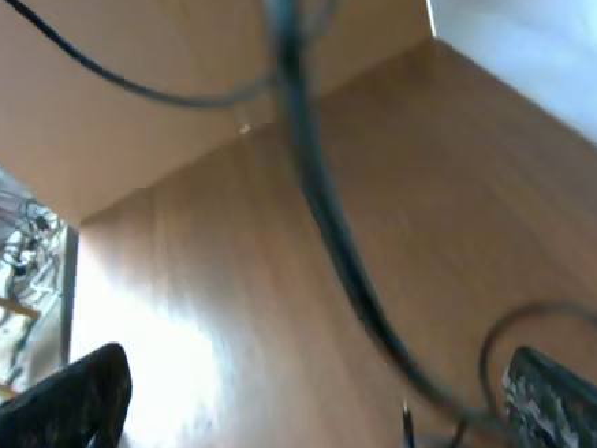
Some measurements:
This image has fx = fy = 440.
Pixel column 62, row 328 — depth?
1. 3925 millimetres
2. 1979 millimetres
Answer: 2. 1979 millimetres
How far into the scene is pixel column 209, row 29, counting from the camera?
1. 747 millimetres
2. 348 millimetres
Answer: 1. 747 millimetres
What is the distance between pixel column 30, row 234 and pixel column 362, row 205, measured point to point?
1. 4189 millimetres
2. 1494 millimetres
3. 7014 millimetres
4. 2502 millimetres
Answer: 4. 2502 millimetres
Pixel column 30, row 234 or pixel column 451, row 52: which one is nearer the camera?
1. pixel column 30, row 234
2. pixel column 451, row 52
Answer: 2. pixel column 451, row 52
